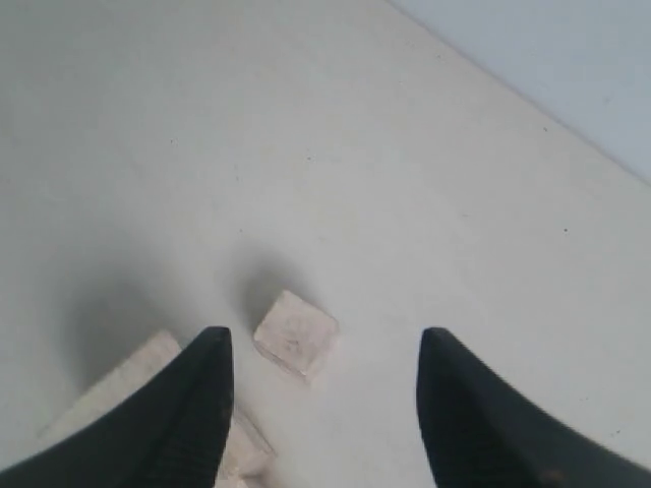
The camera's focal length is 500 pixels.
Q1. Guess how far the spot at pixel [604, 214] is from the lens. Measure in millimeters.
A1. 371 mm.

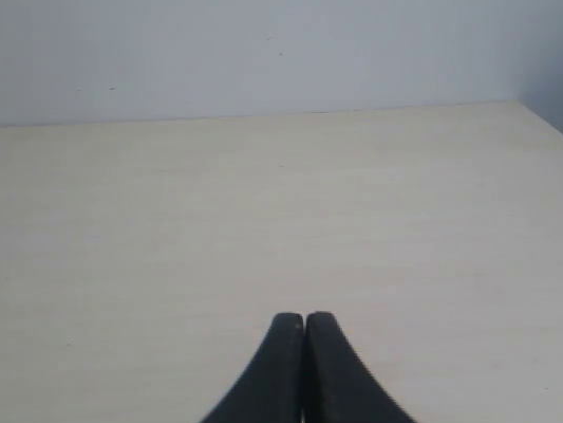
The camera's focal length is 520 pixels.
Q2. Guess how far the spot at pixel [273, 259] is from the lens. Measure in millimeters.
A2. 423 mm.

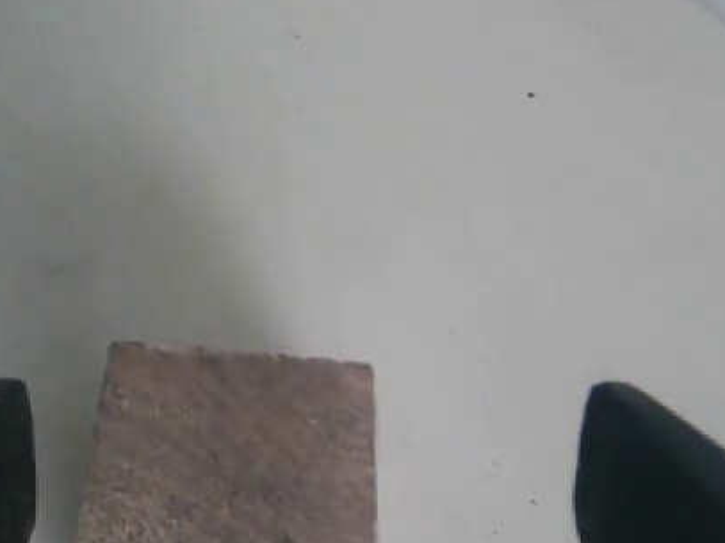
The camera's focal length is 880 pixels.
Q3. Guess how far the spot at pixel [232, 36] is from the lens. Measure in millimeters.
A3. 249 mm.

